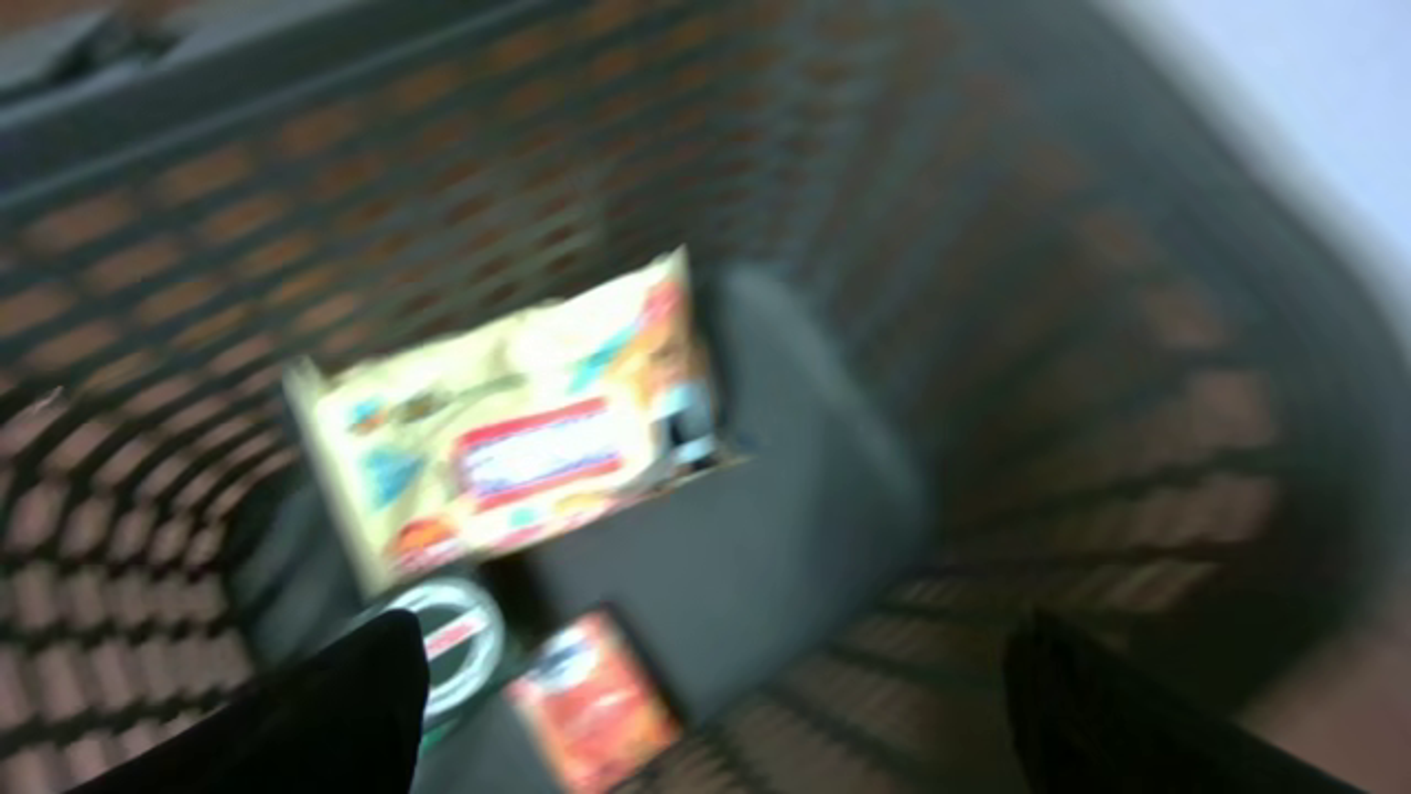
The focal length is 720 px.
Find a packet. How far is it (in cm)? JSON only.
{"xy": [585, 698], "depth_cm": 34.8}
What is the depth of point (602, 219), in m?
0.35
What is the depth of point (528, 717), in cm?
35.8
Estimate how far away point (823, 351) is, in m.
0.45
